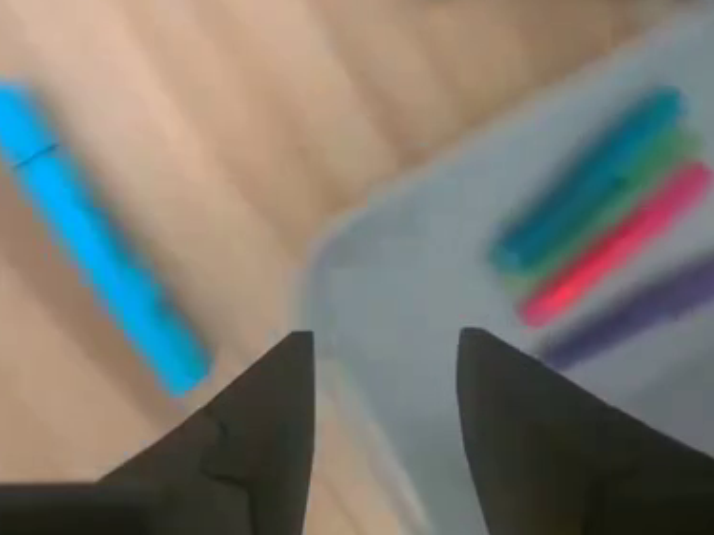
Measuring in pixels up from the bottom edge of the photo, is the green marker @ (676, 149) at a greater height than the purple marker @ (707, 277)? Yes.
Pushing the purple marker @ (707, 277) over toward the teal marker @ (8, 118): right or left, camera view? Left.
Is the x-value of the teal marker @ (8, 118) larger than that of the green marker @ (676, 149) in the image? No.
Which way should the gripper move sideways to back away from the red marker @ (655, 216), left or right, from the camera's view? Left.
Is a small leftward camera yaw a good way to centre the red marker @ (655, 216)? No.
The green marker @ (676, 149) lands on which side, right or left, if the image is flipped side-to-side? Left.
